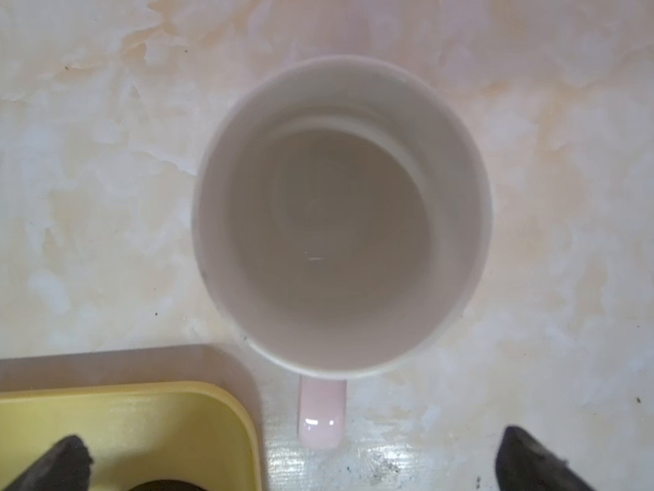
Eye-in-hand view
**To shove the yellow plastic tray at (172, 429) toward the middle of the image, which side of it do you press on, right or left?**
left

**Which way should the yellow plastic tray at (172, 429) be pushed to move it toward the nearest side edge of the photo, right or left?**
left

